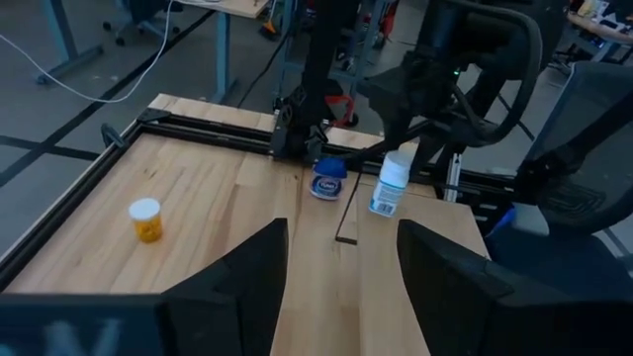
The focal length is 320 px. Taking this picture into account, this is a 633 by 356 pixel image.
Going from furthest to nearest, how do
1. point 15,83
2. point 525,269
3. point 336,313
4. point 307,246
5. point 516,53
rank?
point 15,83, point 525,269, point 307,246, point 336,313, point 516,53

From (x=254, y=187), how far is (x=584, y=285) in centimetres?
113.7

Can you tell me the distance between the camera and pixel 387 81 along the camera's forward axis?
0.385 metres

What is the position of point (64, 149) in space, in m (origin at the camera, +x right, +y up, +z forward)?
(-1.586, 0.194, 1.979)

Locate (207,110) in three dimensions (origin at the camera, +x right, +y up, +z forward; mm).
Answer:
(-309, 196, 885)

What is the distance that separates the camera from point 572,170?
74.6 cm

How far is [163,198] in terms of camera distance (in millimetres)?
626

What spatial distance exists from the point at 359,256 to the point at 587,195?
3.956ft

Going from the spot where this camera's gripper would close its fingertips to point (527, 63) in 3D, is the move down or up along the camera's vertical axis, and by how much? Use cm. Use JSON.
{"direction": "up", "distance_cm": 12.2}

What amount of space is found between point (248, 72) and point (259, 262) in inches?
133.07

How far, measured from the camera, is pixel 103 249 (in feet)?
1.706

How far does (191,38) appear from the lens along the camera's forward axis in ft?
11.881

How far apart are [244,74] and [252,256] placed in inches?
130.60

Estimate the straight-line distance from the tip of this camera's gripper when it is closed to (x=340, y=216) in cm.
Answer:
57.5

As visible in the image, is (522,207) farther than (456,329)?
Yes

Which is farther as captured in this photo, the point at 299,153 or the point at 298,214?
the point at 299,153

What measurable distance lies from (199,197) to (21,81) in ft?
9.193

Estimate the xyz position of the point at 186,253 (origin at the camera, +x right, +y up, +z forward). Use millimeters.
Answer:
(-226, -124, 545)

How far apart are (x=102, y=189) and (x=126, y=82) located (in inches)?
100.92

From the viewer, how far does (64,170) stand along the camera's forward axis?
1.850 metres

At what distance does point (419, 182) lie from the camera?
81.7 cm

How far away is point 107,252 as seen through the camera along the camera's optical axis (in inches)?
20.35

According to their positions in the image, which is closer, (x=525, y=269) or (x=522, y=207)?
(x=522, y=207)

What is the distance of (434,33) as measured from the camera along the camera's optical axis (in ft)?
1.099

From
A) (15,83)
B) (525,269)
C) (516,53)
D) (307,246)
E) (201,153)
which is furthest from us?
(15,83)

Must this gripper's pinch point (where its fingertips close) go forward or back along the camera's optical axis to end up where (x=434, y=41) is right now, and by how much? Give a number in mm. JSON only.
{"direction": "forward", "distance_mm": 227}

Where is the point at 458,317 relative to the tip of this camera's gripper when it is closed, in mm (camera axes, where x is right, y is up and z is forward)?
(21, -11, -39)
